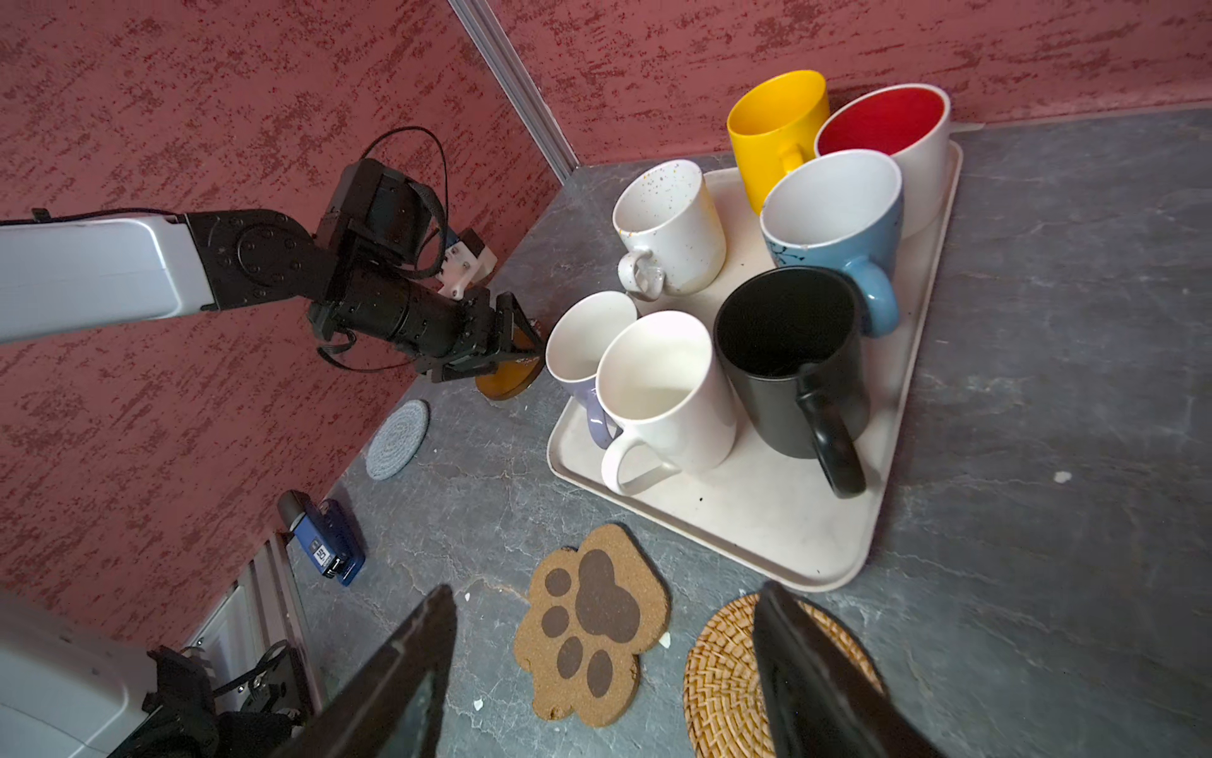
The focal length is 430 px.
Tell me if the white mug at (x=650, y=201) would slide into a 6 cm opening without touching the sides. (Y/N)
N.
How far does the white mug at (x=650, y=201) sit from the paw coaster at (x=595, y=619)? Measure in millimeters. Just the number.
358
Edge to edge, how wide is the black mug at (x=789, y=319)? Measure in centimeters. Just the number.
7.1
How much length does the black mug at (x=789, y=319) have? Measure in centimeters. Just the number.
11.9
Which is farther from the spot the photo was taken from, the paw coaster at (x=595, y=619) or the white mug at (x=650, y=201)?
white mug
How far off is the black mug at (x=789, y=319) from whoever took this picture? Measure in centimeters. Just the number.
30.0
